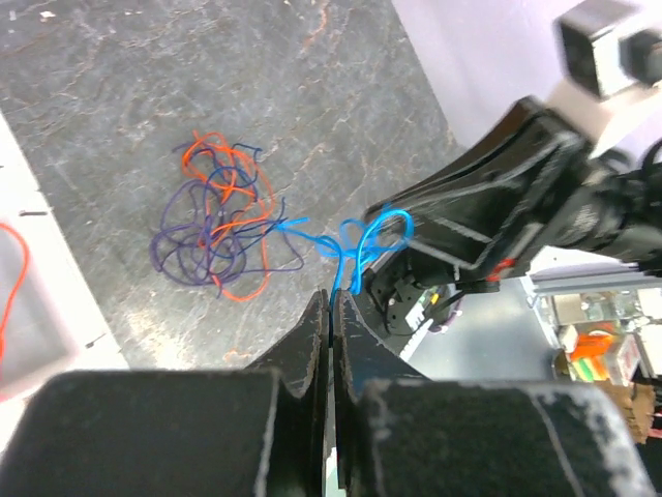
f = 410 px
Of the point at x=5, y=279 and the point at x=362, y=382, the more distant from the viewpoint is the point at x=5, y=279.
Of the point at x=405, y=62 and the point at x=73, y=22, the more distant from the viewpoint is the point at x=405, y=62.
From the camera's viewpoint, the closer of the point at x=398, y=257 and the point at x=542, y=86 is the point at x=398, y=257.
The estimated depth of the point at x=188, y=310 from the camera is 35.1cm.
